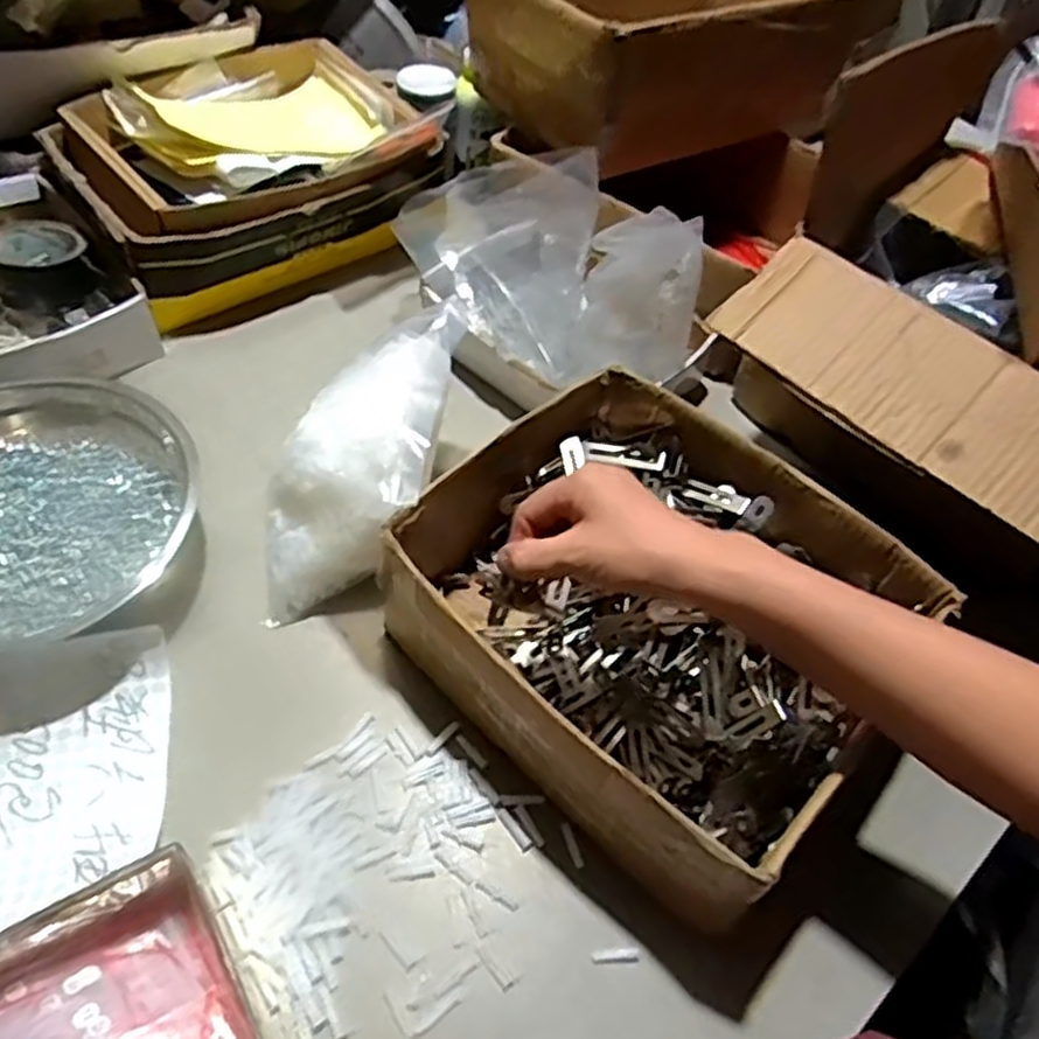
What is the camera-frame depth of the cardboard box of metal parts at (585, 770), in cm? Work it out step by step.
Edge pixels: (430, 483), (844, 778)
Real size across the line of sight ~ 36.1 cm
Apparent size = sqrt((844 - 430)**2 + (778 - 483)**2) = 508 px
Focal length ~ 830 px
Depth = focal length * real size / apparent size = 830 * 36.1 / 508 = 59.0 cm
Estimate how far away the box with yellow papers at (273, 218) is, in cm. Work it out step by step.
Edge pixels: (117, 250), (436, 121)
Real size across the line of sight ~ 36.0 cm
Apparent size = sqrt((436 - 117)**2 + (250 - 121)**2) = 344 px
Depth = focal length * real size / apparent size = 830 * 36.0 / 344 = 86.9 cm
